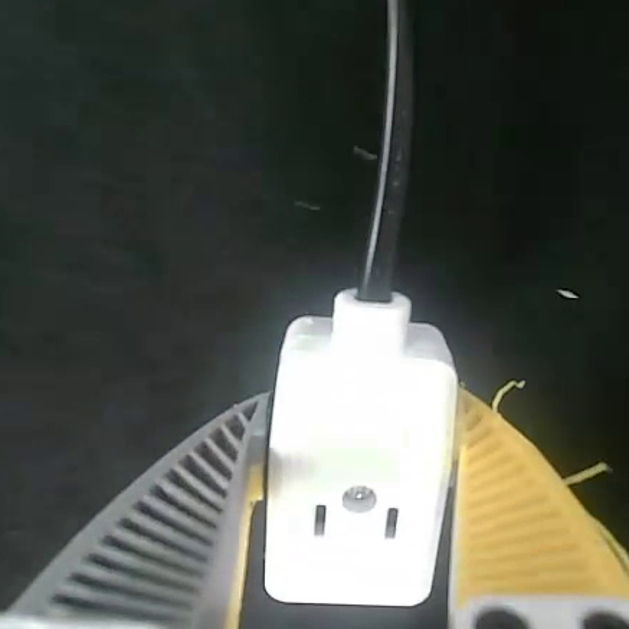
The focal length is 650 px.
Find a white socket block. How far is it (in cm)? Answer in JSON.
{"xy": [366, 389], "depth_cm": 11.3}
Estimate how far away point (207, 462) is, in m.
0.104
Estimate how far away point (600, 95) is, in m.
0.139
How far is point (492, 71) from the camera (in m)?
0.139
